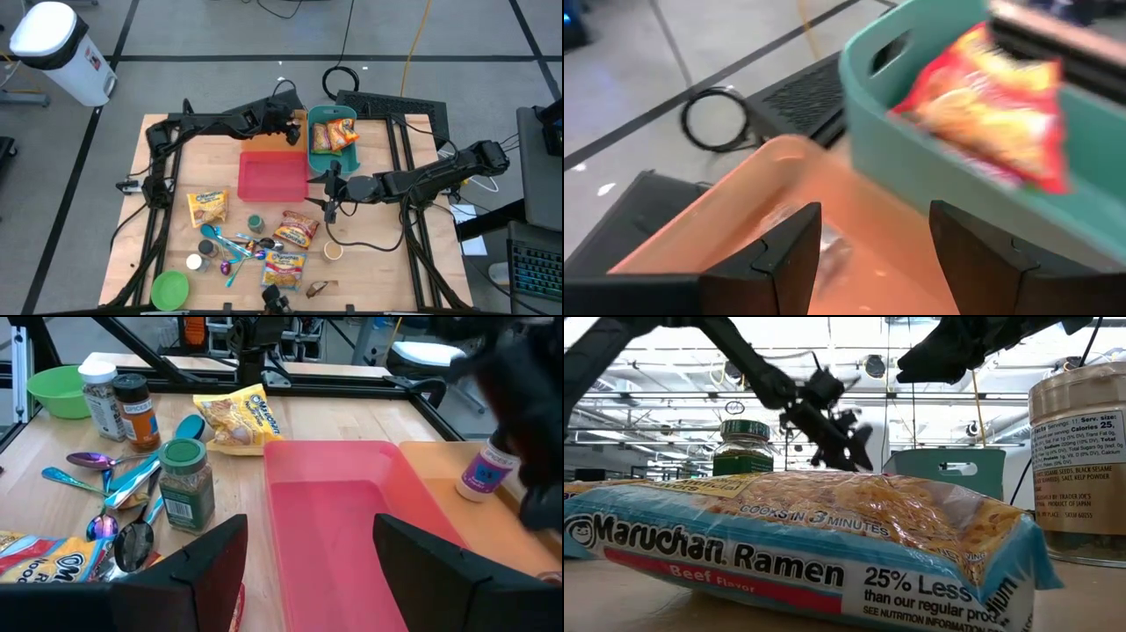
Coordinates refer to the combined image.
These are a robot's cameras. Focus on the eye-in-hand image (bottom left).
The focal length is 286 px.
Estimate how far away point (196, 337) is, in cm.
229.8
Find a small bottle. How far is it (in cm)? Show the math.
Pixel: (482, 474)
Endpoints: (462, 495), (504, 451)
Size in pixels = sqrt((504 - 462)^2 + (495 - 451)^2) = 61 px
Actual size ≈ 8.5 cm
Distance from the camera = focal length * actual size / size in pixels = 286 * 8.5 / 61 = 39.9 cm
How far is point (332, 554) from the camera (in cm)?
33.1
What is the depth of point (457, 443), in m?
0.418
